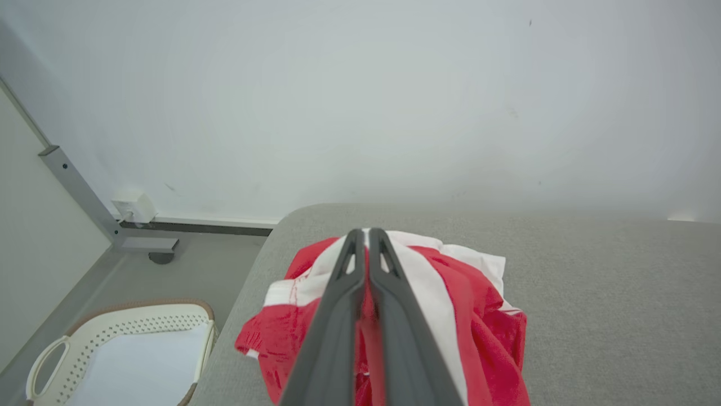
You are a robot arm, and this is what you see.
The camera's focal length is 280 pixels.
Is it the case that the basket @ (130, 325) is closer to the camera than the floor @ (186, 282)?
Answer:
Yes.
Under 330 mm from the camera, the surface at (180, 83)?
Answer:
No.
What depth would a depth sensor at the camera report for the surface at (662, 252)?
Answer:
356 mm.
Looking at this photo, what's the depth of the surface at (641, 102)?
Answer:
526 mm.
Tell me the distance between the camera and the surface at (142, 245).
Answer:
761 mm.
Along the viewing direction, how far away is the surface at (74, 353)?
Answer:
498 mm.
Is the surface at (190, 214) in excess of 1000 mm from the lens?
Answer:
No.
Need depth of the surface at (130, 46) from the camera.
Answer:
519 mm.
